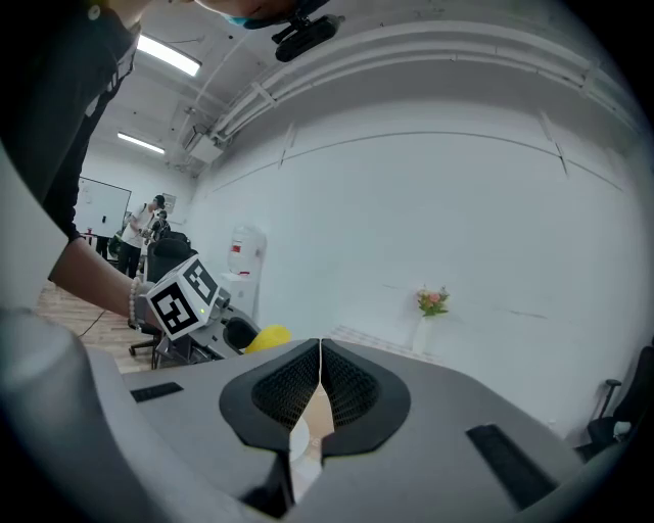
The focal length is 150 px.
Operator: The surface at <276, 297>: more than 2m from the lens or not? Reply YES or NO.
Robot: NO
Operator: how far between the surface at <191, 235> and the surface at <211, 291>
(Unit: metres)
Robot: 4.01
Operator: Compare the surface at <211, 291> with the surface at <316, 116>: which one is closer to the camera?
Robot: surface at <211, 291>
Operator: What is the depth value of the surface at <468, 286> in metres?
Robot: 0.62
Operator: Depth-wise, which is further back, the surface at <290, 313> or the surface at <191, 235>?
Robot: surface at <191, 235>
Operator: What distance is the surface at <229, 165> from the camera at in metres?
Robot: 2.28
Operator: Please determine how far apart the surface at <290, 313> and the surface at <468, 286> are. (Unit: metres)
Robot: 1.17
